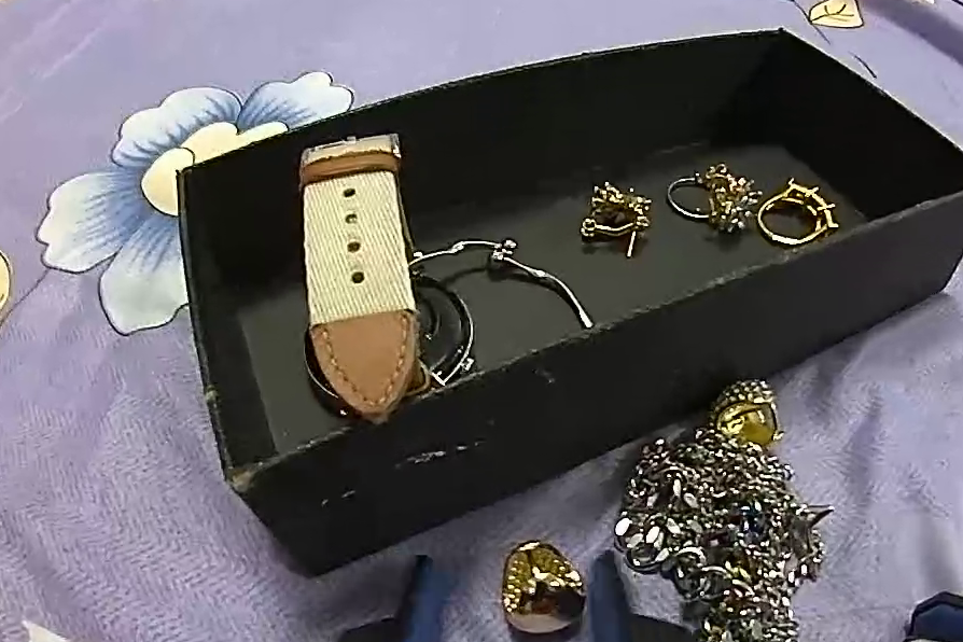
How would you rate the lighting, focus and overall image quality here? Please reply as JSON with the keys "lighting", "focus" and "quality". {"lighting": "adequate indoor light with some glare on shiny metal", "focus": "slightly soft", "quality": "moderate, with fine detail smeared"}
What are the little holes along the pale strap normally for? They let the buckle's pin fasten the strap at different lengths to fit the wrist.
Find the true width of the gold earring at pixel (542,592). Around 1.6 centimetres.
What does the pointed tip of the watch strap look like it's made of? Brown leather with stitching
